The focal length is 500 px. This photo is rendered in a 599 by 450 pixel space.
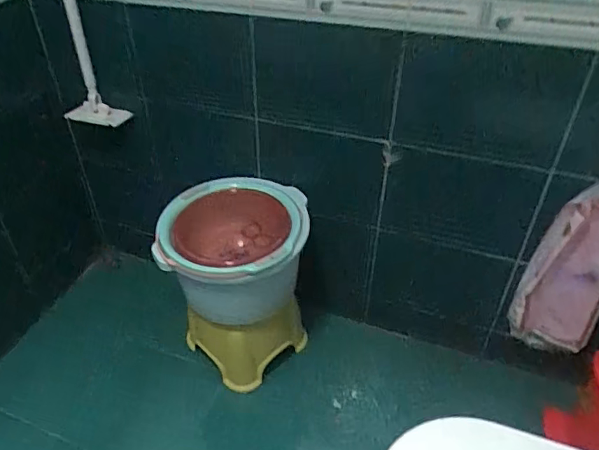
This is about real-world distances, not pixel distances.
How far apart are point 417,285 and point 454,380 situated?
1.061 feet

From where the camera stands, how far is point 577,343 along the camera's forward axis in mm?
1255

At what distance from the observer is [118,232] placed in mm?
1625

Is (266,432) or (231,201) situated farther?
(266,432)

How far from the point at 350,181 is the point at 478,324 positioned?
1.780 feet

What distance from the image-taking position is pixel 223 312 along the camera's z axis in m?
1.211

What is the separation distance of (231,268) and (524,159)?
680 millimetres

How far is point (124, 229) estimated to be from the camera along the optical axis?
5.269 ft

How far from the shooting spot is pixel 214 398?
1471 millimetres

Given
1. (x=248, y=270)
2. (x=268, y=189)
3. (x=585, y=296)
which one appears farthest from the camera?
(x=268, y=189)

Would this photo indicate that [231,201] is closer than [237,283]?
No

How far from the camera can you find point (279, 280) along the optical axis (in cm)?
108.9

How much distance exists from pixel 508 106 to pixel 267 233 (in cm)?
63.2

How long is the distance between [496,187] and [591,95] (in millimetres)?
289

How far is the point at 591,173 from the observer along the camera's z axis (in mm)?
1046

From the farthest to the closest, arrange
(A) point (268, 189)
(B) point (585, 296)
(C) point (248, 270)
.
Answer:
(A) point (268, 189) > (B) point (585, 296) > (C) point (248, 270)

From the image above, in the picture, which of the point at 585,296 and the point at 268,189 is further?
the point at 268,189

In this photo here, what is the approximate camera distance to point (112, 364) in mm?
1561

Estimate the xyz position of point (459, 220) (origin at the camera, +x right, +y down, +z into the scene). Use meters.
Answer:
(0.401, -0.012, 1.302)

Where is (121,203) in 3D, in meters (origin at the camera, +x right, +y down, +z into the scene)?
(-0.564, -0.069, 1.566)

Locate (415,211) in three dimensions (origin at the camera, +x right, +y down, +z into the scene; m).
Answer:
(0.297, -0.033, 1.316)

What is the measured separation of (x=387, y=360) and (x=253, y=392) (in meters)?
0.427

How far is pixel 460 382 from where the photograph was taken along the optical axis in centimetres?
151.8
